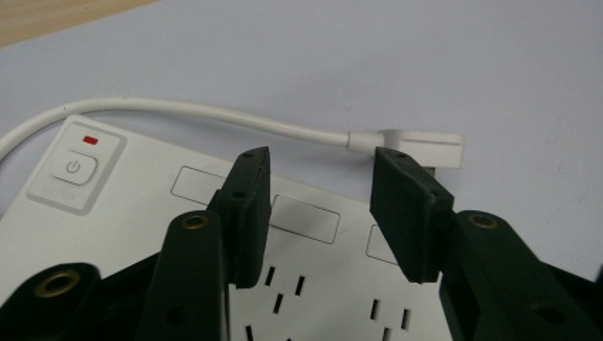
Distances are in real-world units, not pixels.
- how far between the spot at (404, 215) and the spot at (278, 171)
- The spot at (404, 215) and the spot at (278, 171) are 9.3 centimeters apart.
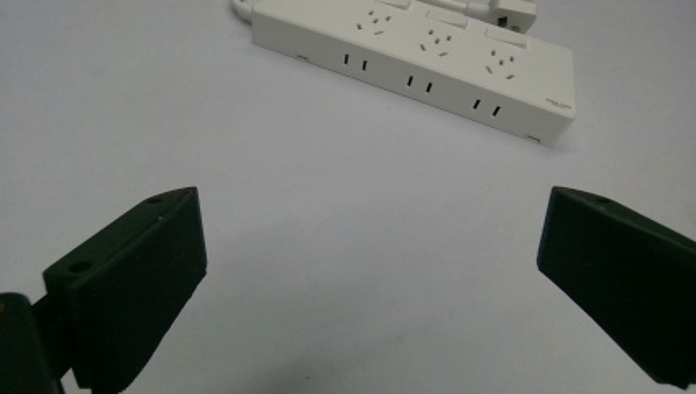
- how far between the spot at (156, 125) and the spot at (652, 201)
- The spot at (156, 125) and the spot at (652, 201) are 28.4 centimeters apart.
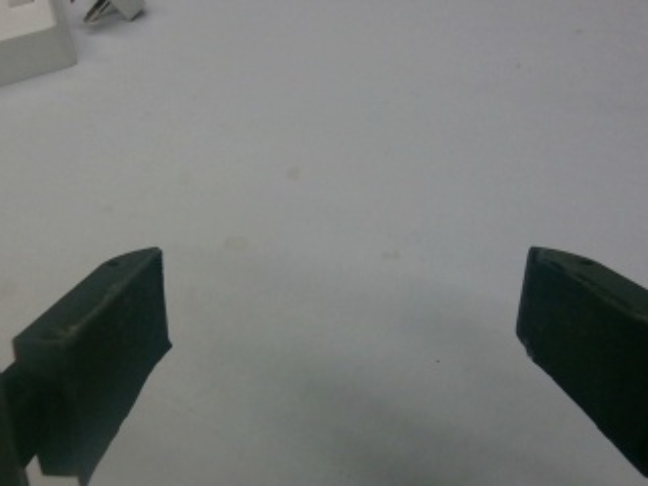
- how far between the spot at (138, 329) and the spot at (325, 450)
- The spot at (138, 329) and the spot at (325, 450) are 6.9 centimeters apart.
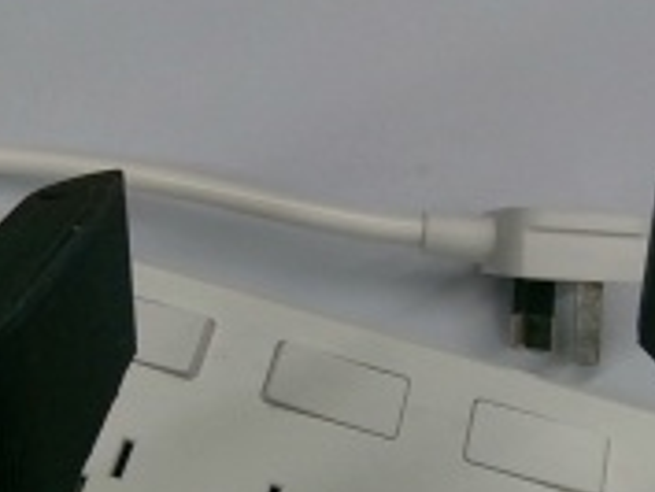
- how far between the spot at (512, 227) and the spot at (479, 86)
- The spot at (512, 227) and the spot at (479, 86) are 7.0 centimeters apart.
